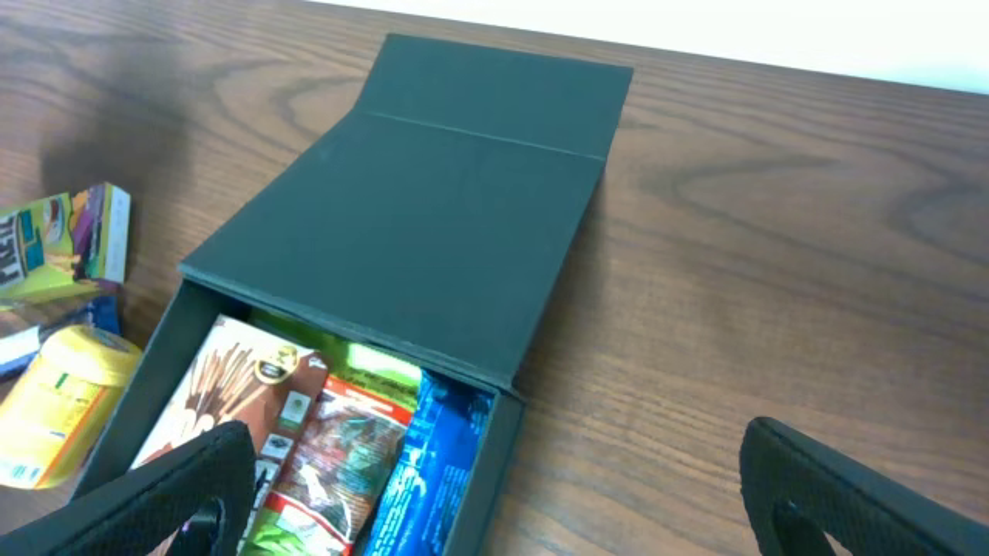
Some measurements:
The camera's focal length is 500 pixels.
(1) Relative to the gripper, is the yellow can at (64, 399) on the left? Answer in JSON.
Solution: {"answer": true}
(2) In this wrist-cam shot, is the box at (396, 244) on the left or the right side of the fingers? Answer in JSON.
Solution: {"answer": "left"}
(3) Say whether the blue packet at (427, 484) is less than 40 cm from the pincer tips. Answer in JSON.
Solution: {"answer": true}
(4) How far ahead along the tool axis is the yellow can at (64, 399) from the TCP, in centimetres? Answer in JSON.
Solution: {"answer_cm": 17.3}
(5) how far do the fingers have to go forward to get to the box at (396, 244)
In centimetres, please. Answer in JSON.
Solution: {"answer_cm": 19.7}
